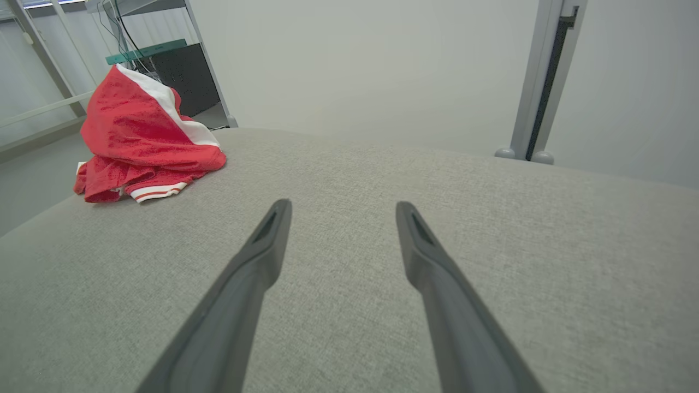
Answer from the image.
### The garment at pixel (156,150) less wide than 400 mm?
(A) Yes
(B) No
(A)

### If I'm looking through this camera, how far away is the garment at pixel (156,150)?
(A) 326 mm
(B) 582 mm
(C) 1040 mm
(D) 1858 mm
(A)

